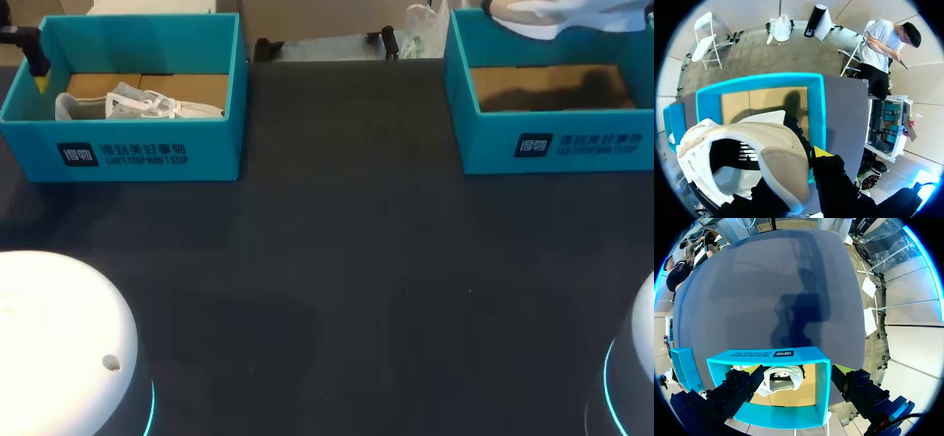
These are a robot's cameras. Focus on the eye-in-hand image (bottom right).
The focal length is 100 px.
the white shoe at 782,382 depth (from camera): 10.8 inches.
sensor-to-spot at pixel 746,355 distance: 10.2 inches.
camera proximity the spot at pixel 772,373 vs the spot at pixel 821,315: The spot at pixel 772,373.
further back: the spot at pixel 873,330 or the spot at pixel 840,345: The spot at pixel 873,330.
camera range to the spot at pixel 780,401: 13.3 inches.
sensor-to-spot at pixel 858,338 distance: 13.7 inches.
